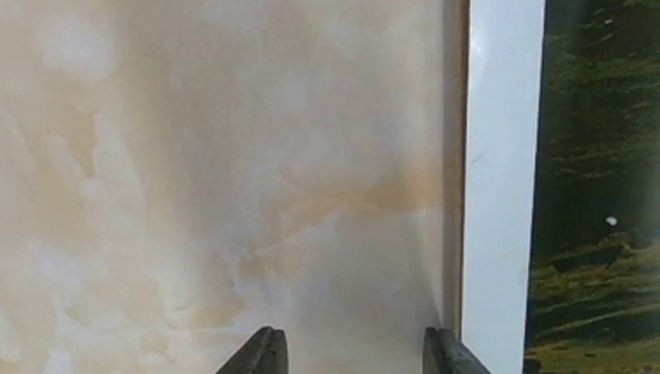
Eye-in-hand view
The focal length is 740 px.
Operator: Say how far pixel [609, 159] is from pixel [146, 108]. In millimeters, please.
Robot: The distance is about 91 mm.
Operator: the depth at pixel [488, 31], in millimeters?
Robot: Looks like 128 mm.
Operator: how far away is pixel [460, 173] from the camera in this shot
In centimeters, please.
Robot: Close to 13.8 cm.
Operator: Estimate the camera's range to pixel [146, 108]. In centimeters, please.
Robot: I'd estimate 15.4 cm.
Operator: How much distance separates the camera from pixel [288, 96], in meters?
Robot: Around 0.144 m.
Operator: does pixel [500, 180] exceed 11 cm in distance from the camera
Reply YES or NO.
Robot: YES
